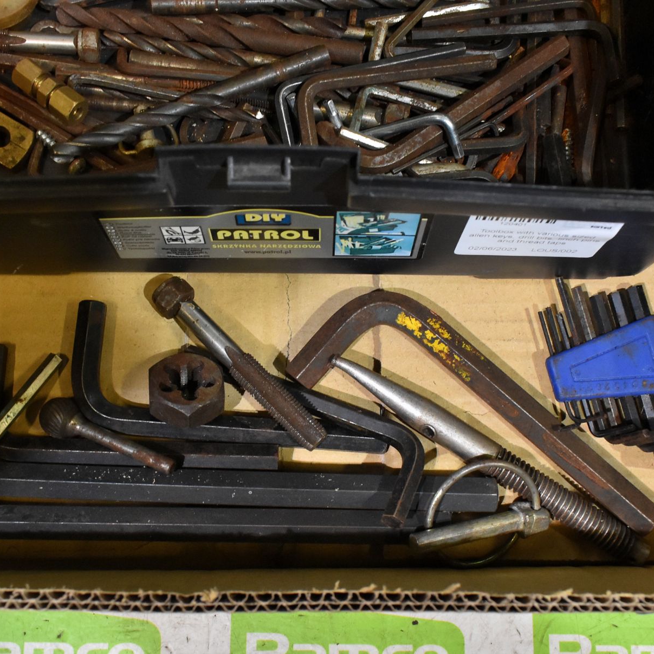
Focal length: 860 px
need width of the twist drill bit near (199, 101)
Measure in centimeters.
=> I'd put it at 0.7cm.
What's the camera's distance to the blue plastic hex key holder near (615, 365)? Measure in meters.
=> Looks like 0.345m.
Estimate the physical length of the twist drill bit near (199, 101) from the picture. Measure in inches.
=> Estimated 4.8in.
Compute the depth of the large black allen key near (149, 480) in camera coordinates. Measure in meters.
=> I'd estimate 0.334m.
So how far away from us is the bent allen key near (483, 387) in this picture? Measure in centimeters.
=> Somewhere near 35.0cm.
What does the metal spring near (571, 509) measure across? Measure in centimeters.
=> It measures about 1.3cm.
